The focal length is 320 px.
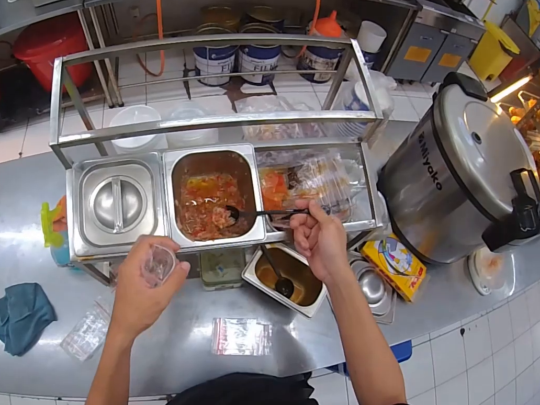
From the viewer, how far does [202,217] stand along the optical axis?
0.60m

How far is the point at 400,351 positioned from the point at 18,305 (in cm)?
123.3

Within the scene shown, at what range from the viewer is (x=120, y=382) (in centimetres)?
34.4

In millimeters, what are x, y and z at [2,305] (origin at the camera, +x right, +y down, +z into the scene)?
(-659, 260, 568)

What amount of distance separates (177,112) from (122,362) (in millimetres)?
623

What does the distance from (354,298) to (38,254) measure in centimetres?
74.9

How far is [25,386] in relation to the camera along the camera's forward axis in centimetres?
50.7

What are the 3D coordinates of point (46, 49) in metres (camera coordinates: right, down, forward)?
(-1.314, -1.005, 1.470)

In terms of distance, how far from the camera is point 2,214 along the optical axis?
67.0cm

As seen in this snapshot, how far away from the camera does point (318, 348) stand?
158.1 centimetres

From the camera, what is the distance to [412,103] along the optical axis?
100.41 inches

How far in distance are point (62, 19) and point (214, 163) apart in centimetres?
158.4

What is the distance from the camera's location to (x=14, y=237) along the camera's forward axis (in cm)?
65.7

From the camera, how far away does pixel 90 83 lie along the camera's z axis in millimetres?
1736

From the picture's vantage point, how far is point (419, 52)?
2122mm

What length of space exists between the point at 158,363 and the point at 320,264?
1.495ft

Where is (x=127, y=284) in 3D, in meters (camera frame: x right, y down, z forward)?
(-0.171, 0.101, 0.355)
